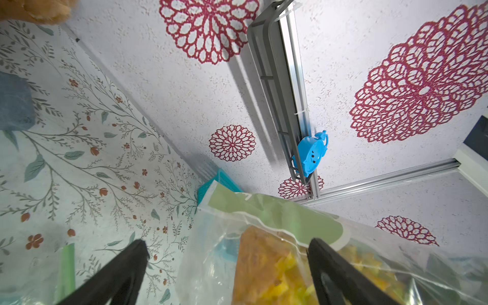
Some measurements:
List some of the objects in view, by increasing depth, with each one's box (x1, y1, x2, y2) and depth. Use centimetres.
- metal rail: [247, 0, 319, 198]; 34.3 cm
- blue teapot-shaped holder: [292, 130, 328, 177]; 50.1 cm
- metal rail: [292, 159, 460, 207]; 70.7 cm

